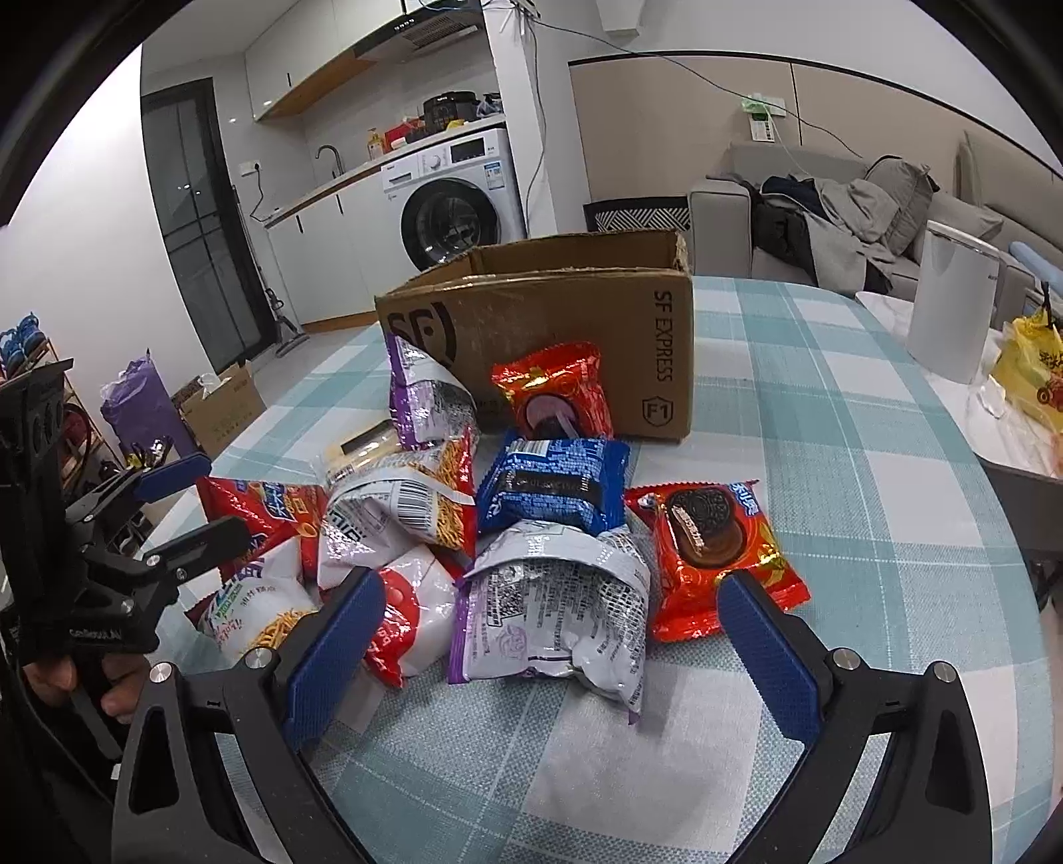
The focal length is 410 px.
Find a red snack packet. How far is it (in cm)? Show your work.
Location: (555, 394)
Edges: (511, 404), (601, 388)
Apparent span = sqrt((601 - 511)**2 + (404 - 388)**2) = 91 px
Physical span ~ 4.9 cm
Distance = focal length * physical span / apparent span = 410 * 4.9 / 91 = 22.1 cm
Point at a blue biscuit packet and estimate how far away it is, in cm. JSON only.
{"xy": [570, 481], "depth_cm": 19.5}
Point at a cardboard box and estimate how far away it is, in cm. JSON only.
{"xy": [622, 292], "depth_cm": 18.6}
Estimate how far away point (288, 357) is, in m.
2.116
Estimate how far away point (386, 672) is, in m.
0.137
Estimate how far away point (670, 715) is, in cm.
12.6
